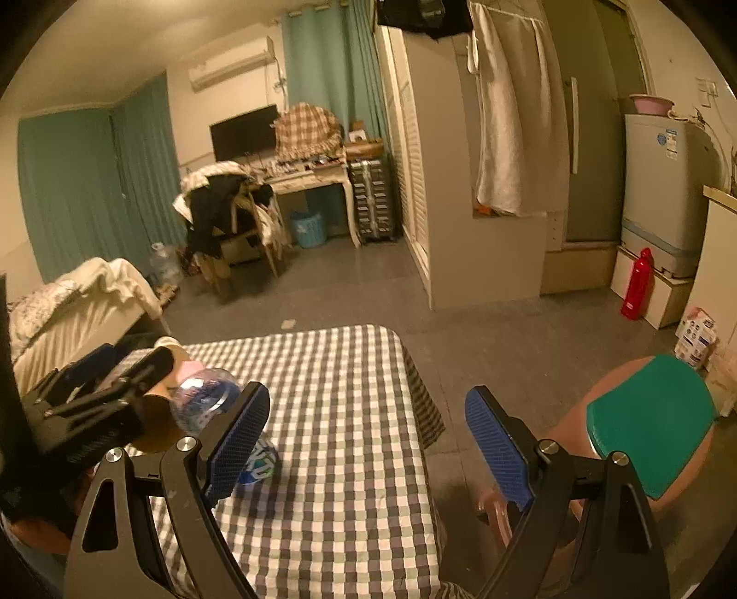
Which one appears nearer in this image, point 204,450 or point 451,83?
point 204,450

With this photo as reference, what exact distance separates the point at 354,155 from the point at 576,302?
194.3 cm

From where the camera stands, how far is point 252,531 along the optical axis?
185 mm

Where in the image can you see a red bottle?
[638, 286]

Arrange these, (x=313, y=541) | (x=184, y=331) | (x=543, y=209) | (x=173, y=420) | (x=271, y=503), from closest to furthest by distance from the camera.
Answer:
(x=313, y=541) < (x=271, y=503) < (x=173, y=420) < (x=543, y=209) < (x=184, y=331)

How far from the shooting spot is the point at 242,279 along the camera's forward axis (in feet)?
7.143

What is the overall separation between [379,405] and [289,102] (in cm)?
281.1

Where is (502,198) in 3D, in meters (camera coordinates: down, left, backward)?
(-0.471, -0.566, -1.048)

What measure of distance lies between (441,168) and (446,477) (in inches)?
43.72

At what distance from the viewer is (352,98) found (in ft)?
6.812

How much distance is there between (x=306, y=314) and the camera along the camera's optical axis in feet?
5.109

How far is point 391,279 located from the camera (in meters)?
1.778

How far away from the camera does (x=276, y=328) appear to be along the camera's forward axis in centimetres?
147.4

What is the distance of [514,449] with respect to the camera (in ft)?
0.228

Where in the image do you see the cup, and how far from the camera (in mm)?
(201, 396), 206 mm

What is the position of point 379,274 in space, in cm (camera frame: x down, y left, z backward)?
(-23.2, -6.8, -187.9)

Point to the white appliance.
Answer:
(663,194)

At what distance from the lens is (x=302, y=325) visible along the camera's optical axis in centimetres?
146.7

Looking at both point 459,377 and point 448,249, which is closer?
point 459,377

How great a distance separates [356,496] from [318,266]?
2040mm
